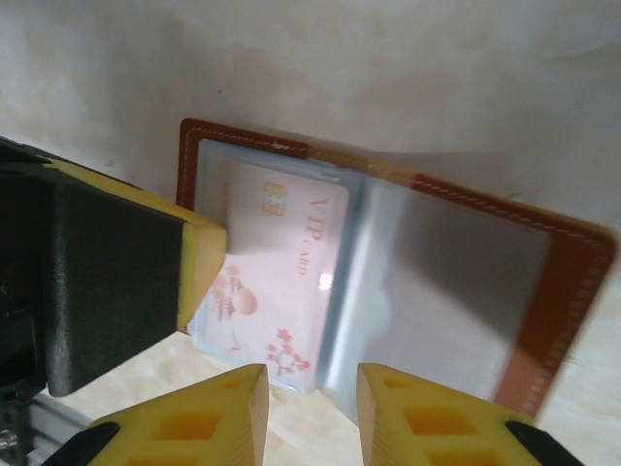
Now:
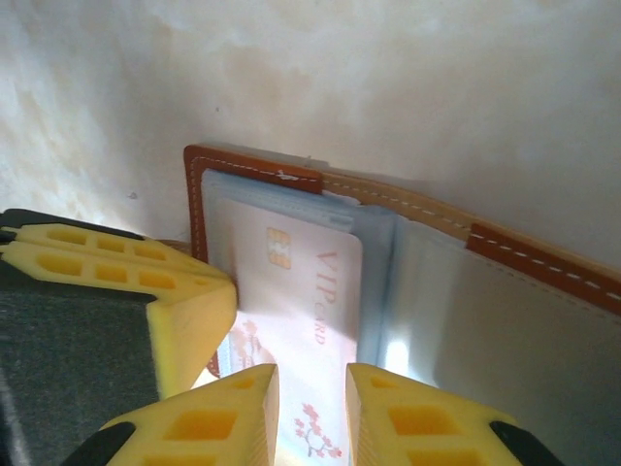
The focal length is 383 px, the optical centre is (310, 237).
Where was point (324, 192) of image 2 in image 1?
[309, 158]
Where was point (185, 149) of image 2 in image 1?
[183, 121]
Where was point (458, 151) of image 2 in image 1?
[406, 133]
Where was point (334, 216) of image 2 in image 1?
[321, 173]
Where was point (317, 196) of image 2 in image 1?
[305, 161]
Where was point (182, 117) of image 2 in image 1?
[182, 95]
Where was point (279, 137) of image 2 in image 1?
[274, 117]
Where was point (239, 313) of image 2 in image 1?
[227, 255]
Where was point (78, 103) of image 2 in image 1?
[57, 72]
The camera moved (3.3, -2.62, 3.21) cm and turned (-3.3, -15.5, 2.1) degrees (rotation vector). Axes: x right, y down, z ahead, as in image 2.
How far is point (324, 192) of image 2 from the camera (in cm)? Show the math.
Match in image 1: (309, 158)
Lens distortion: small
With the camera's turn undone = (309, 158) rotated by (3.3, 15.5, -2.1) degrees = (412, 129)
Disparity in x = 412 - 324 = 88 px
Pixels from centre = 412 - 310 = 102 px
Depth = (focal length * move right - pixels from centre * move ahead) / disparity = (383 * 3.3 - 102 * 3.21) / 88 = (1263.9 - 327.42) / 88 = 936.48 / 88 = 10.6 cm
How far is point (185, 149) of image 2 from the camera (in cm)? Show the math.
Match in image 1: (183, 121)
Lens distortion: small
With the camera's turn undone = (183, 121) rotated by (3.3, 15.5, -2.1) degrees = (285, 106)
Disparity in x = 285 - 185 = 100 px
Pixels from centre = 285 - 310 = -25 px
Depth = (focal length * move right - pixels from centre * move ahead) / disparity = (383 * 3.3 - (-25) * 3.21) / 100 = (1263.9 - (-80.25)) / 100 = 1344.15 / 100 = 13.4 cm
